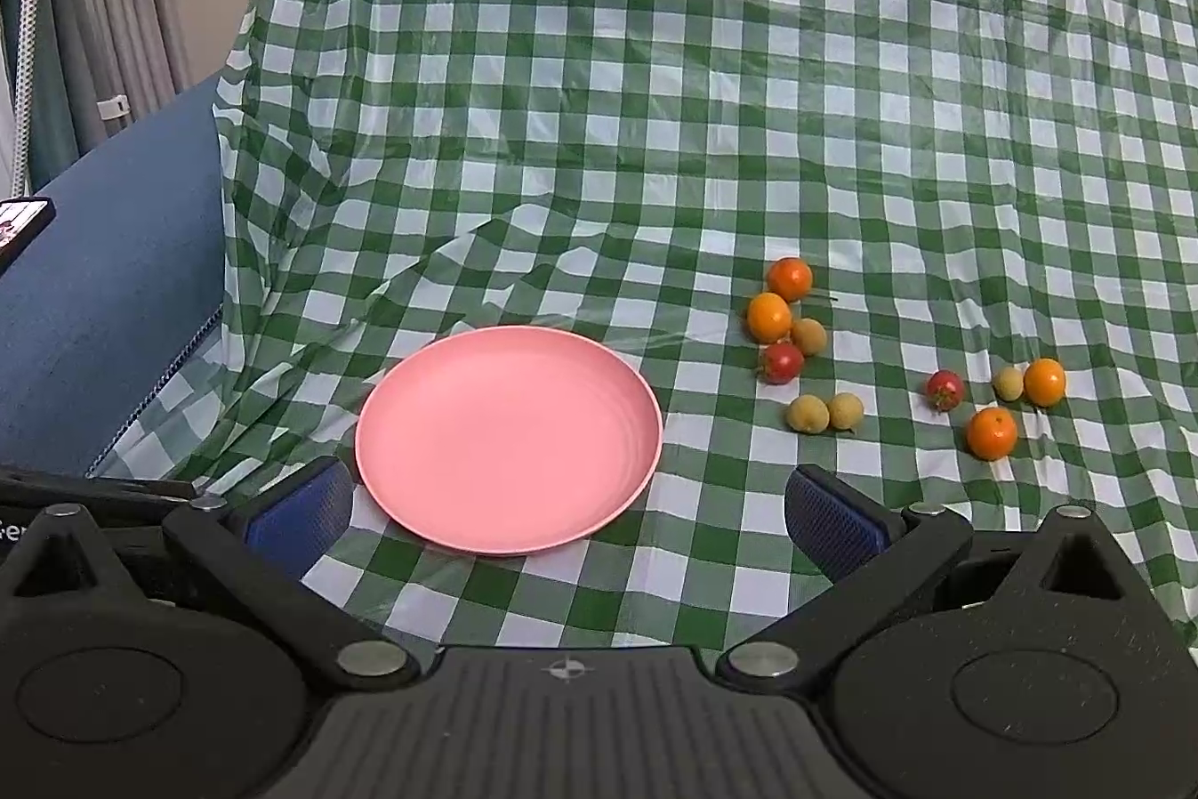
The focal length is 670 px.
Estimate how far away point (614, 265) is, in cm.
59.2
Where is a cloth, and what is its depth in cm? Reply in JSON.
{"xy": [578, 64], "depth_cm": 65.5}
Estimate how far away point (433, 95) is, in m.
0.657
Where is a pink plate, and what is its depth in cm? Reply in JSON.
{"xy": [514, 438], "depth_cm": 43.8}
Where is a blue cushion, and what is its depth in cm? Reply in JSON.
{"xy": [84, 326], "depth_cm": 35.3}
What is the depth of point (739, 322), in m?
0.532
